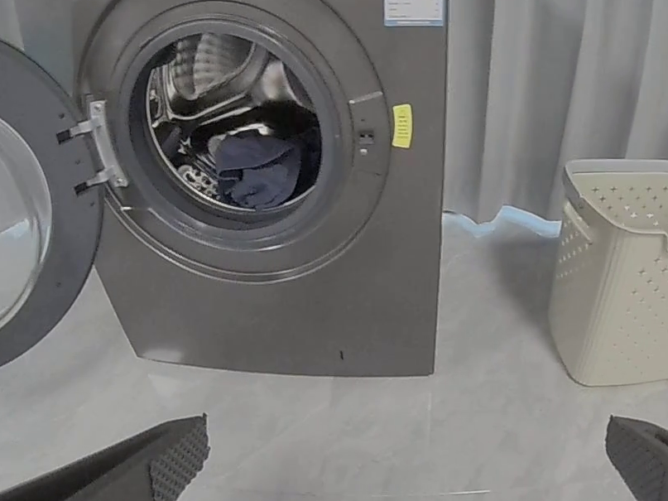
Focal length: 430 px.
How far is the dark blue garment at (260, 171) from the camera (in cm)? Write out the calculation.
Physical size ≈ 13.6 cm
Opposite edges: (218, 171), (300, 171)
Size in the image = 300 − 218 = 82 px
Depth = focal length × physical size / size in the image = 430 × 13.6 / 82 = 71.3 cm
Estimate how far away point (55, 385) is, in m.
0.709
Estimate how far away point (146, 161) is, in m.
0.594
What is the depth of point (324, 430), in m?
0.677
